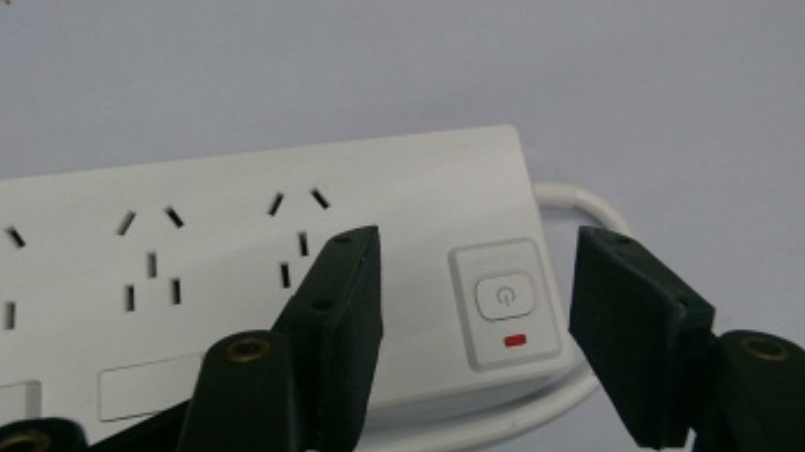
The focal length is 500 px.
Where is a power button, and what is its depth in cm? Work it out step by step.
Pixel: (503, 291)
Opposite edges: (479, 301), (531, 292)
Apparent span = √((531 − 479)² + (301 − 292)²) = 53 px
True span ≈ 1.7 cm
Distance from the camera = focal length × true span / apparent span = 500 × 1.7 / 53 = 16.0 cm
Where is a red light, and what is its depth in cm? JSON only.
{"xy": [515, 340], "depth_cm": 15.0}
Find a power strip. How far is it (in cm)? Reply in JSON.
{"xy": [128, 261], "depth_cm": 14.6}
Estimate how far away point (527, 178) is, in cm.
16.8
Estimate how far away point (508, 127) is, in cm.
17.3
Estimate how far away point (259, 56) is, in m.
0.196
